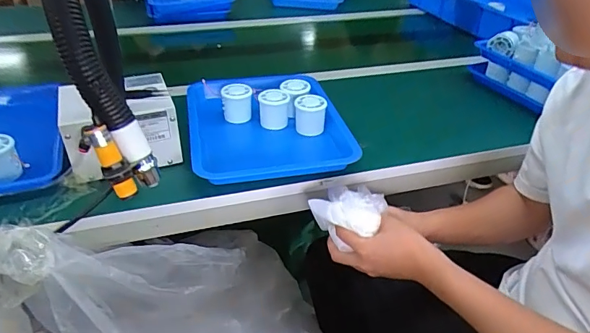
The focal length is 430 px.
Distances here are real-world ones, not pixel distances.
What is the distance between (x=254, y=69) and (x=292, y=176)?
56.4cm

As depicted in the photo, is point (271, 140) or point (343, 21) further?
point (343, 21)

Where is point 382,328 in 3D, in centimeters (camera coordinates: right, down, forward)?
(17.3, 32.0, 85.0)

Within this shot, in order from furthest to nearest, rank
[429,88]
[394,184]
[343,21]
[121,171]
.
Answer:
1. [343,21]
2. [429,88]
3. [394,184]
4. [121,171]

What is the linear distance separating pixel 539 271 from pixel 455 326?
223 millimetres

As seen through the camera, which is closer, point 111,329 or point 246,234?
point 111,329

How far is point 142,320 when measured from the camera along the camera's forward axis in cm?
68.8

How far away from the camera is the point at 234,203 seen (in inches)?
24.93

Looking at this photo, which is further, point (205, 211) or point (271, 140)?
point (271, 140)

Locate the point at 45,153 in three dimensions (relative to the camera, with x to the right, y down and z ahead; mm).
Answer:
(-463, -24, 797)

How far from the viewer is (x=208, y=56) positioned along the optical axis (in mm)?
1096

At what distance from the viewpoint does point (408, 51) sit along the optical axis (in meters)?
1.273

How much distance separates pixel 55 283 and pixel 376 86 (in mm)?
770

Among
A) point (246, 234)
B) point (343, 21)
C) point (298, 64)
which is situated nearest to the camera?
point (246, 234)

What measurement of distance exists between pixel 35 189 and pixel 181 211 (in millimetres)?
206

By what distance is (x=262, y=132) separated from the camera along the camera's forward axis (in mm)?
790

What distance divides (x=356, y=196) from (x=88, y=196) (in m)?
0.379

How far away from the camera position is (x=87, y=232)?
0.591 m

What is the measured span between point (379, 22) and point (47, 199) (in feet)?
3.661

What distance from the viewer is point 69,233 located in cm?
57.9

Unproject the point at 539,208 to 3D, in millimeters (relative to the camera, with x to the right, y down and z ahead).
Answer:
(388, 67, 680)

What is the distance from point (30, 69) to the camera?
3.404ft

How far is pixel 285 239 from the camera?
4.273 feet
